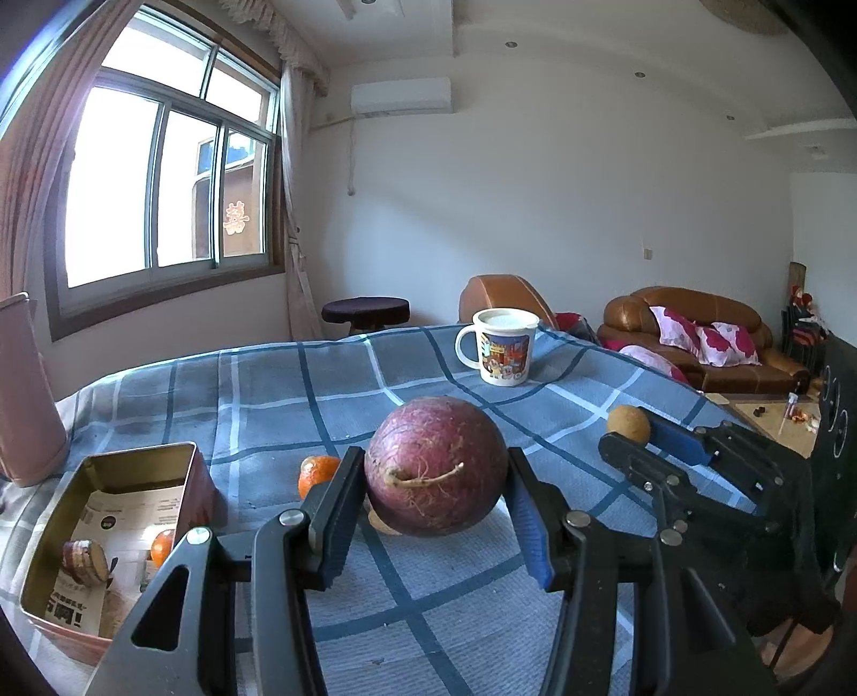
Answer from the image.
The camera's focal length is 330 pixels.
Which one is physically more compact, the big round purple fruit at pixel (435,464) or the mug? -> big round purple fruit
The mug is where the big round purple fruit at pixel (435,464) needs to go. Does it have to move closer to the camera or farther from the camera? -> farther
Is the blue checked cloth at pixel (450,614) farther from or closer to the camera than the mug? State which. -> closer
